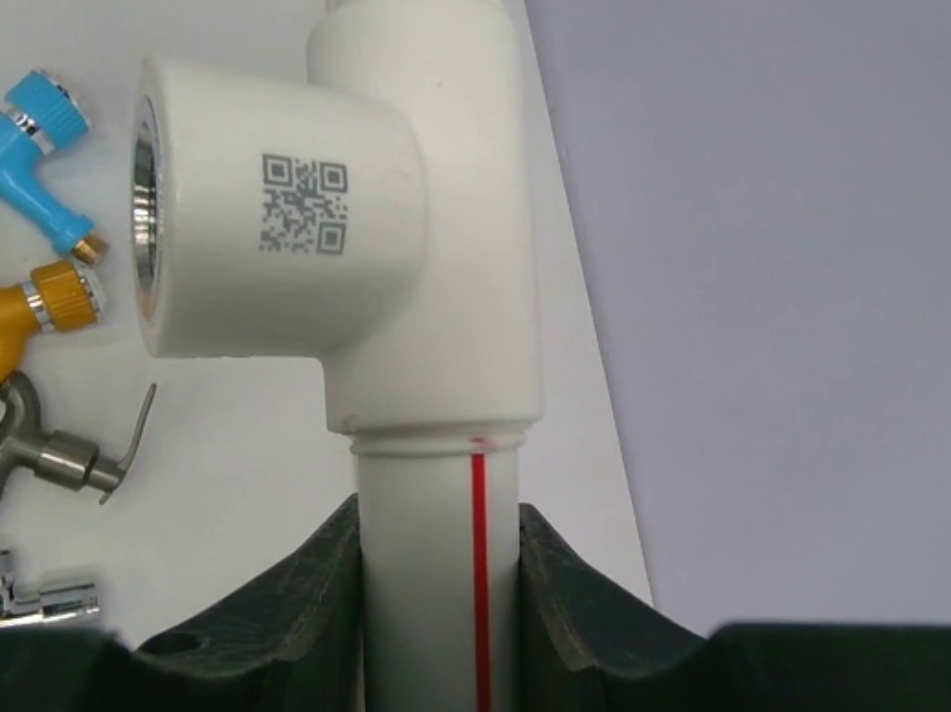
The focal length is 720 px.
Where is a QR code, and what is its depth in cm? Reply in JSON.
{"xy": [307, 211], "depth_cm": 8.6}
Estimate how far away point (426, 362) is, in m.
0.100
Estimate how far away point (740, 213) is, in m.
0.539
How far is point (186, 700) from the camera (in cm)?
4.6
